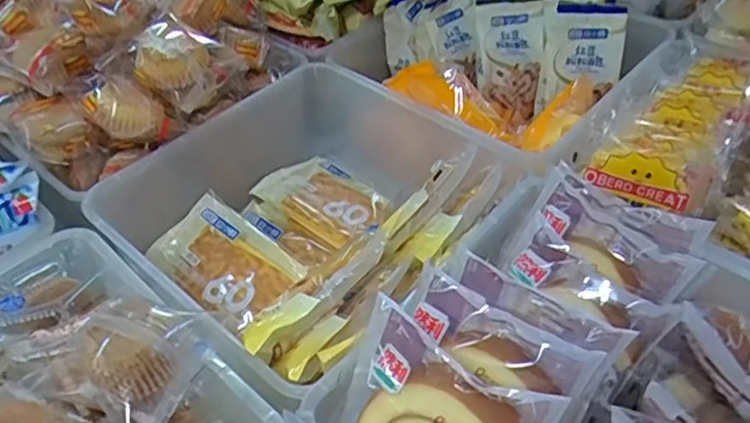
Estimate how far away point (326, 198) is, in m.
0.607
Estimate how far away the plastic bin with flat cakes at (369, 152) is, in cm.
53.6
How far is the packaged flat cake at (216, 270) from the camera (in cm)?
55.7
